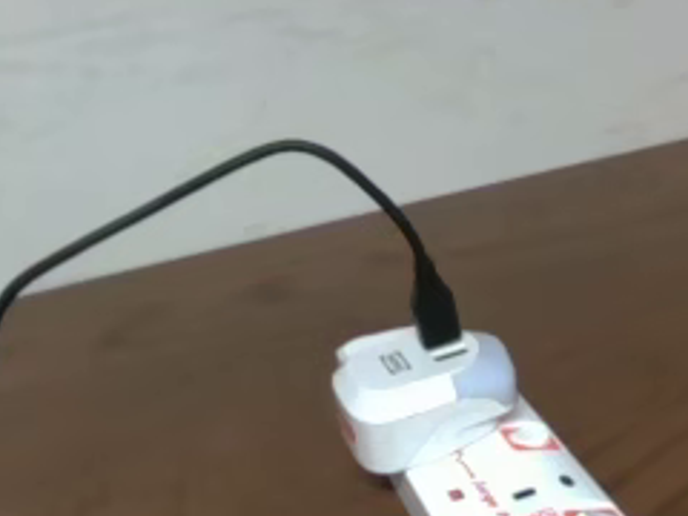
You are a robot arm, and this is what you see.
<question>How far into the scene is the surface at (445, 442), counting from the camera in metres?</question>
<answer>0.354</answer>
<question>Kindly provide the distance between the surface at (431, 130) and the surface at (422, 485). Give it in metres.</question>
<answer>0.351</answer>
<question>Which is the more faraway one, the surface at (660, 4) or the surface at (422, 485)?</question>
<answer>surface at (660, 4)</answer>
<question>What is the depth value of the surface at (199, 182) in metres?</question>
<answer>0.609</answer>
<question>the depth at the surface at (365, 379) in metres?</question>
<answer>0.357</answer>
